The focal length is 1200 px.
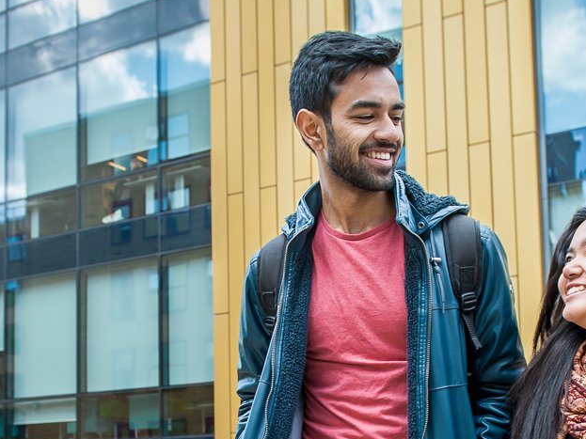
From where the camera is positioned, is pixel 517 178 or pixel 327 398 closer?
pixel 327 398

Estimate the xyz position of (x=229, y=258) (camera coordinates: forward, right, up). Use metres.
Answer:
(12.61, -0.67, -0.42)

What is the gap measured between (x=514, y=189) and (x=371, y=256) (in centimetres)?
714

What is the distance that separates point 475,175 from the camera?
10777 mm

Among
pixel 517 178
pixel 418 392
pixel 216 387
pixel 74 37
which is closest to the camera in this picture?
pixel 418 392

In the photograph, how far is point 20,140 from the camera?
15658 mm

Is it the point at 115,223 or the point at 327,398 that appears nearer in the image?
the point at 327,398

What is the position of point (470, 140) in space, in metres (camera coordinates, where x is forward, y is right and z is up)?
(10.87, 1.61, 0.71)

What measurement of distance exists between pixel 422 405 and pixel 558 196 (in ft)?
24.6

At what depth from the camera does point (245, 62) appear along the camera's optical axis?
503 inches

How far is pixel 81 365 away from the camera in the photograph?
1451cm

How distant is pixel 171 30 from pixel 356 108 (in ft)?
34.7

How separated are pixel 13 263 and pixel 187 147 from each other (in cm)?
336

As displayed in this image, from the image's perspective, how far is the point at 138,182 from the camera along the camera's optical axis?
45.5ft

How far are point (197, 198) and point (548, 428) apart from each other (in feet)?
33.0

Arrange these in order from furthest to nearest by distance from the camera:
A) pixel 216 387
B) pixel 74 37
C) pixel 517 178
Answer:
1. pixel 74 37
2. pixel 216 387
3. pixel 517 178

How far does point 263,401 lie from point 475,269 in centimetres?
75

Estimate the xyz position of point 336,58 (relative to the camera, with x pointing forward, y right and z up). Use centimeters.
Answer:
(361, 13, 48)

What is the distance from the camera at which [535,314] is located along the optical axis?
1045 centimetres

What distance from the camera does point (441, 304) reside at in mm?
3470

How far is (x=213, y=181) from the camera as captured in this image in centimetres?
1281

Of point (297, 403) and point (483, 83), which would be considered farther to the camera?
point (483, 83)

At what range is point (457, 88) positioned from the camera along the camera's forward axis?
11002 millimetres
